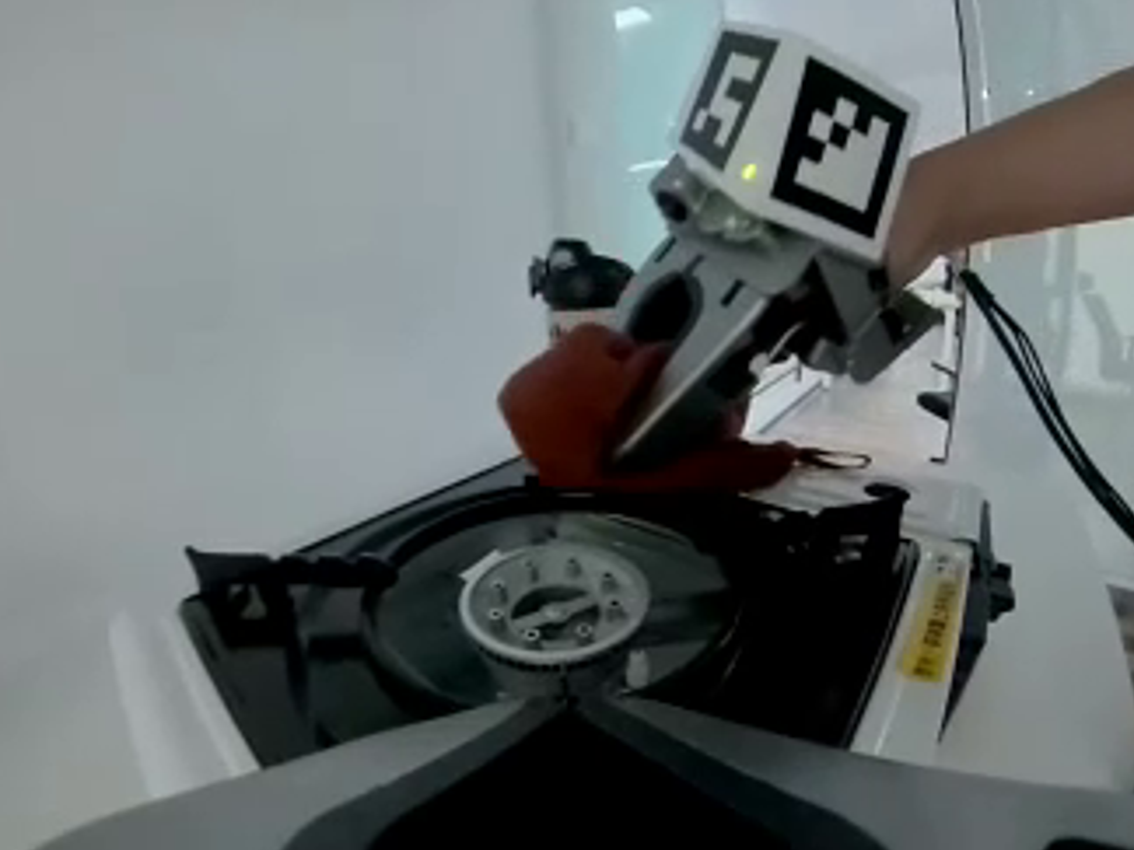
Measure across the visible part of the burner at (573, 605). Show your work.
Actual size: about 6.7 cm
Edge pixels: (460, 605), (649, 605)
Apparent size = 649 - 460 = 189 px
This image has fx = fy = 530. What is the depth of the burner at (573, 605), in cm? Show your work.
Distance from the camera = focal length * actual size / apparent size = 530 * 6.7 / 189 = 18.8 cm
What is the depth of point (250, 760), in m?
0.117
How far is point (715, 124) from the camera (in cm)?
18.4
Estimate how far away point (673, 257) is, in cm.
25.2
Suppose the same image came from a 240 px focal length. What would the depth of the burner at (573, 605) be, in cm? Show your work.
Distance from the camera = focal length * actual size / apparent size = 240 * 6.7 / 189 = 8.5 cm
